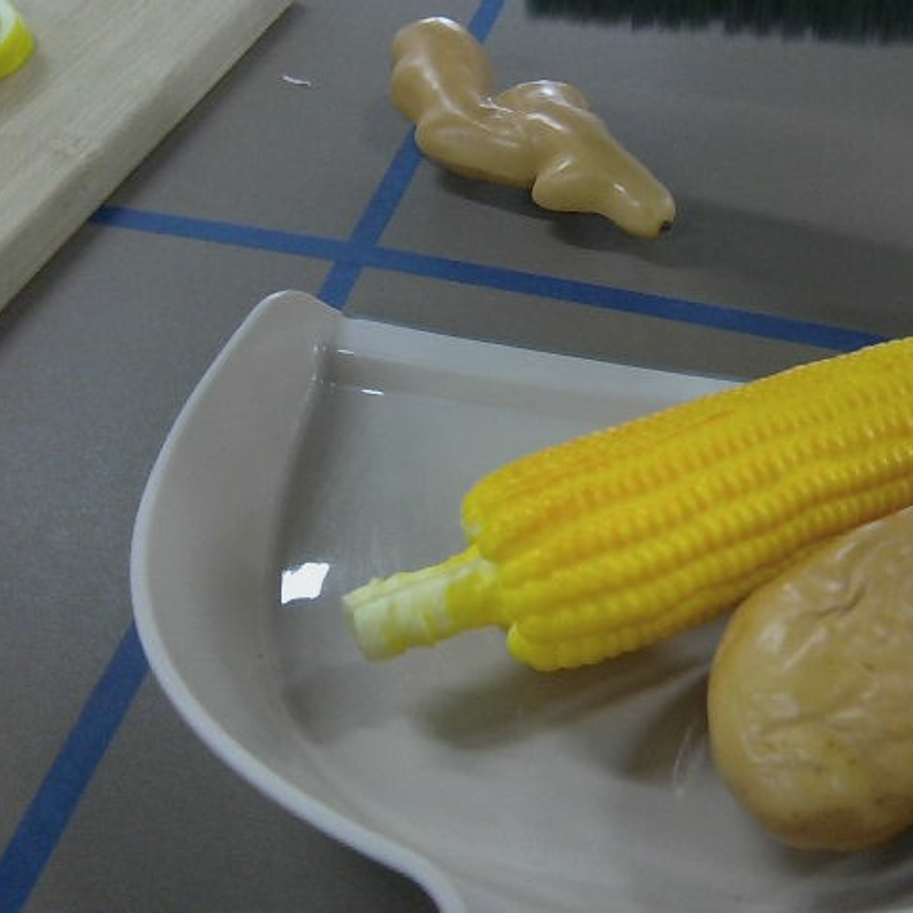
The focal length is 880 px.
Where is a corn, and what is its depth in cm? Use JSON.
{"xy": [630, 531], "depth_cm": 18.4}
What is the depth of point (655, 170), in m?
0.334
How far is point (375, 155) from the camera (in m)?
0.336
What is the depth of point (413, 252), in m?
0.305
